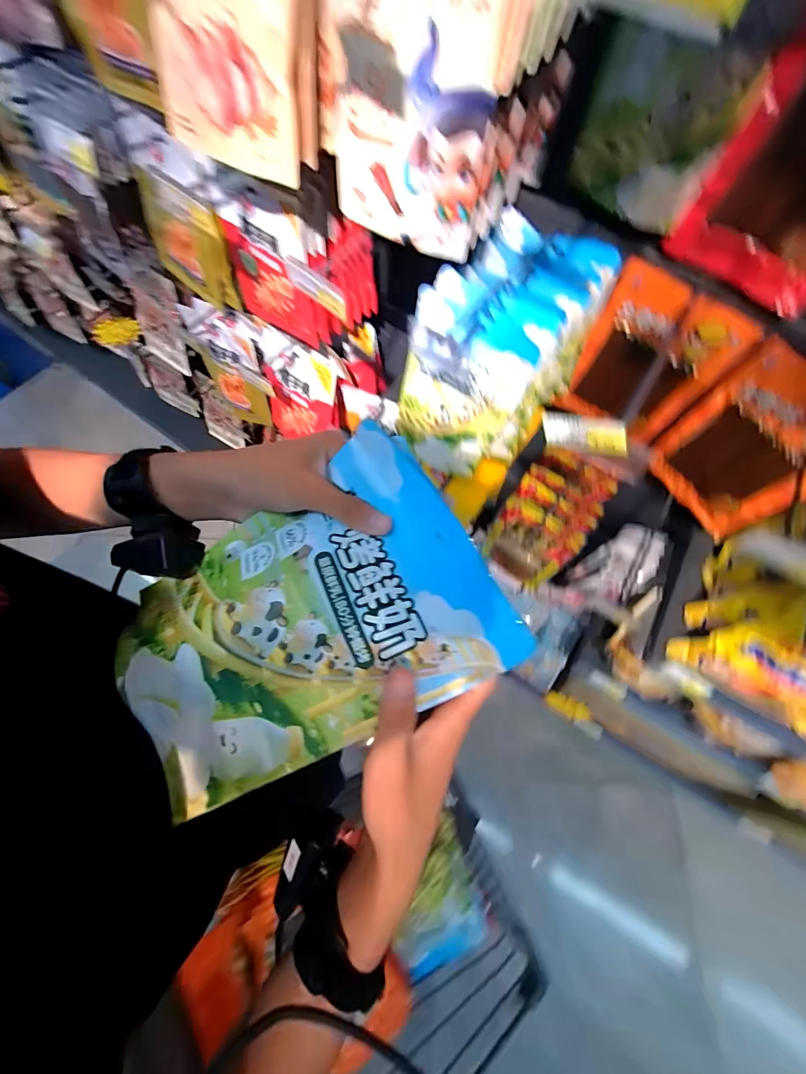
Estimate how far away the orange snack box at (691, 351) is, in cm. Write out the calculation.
Opposite edges: (712, 296), (637, 438)
Real size ≈ 26.1 cm
Size in pixels = √((712 - 637)² + (438 - 296)²) = 161 px
Focal length ≈ 400 px
Depth = focal length × real size / size in pixels = 400 × 26.1 / 161 = 64.8 cm
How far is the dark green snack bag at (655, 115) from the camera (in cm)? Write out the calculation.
Opposite edges: (721, 42), (644, 232)
Real size ≈ 22.1 cm
Size in pixels = √((721 - 644)² + (232 - 42)²) = 205 px
Depth = focal length × real size / size in pixels = 400 × 22.1 / 205 = 43.1 cm
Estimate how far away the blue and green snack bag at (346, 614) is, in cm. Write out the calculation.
Opposite edges: (145, 732), (466, 529)
Real size ≈ 24.7 cm
Size in pixels = √((466 - 145)² + (732 - 529)²) = 380 px
Depth = focal length × real size / size in pixels = 400 × 24.7 / 380 = 26.0 cm
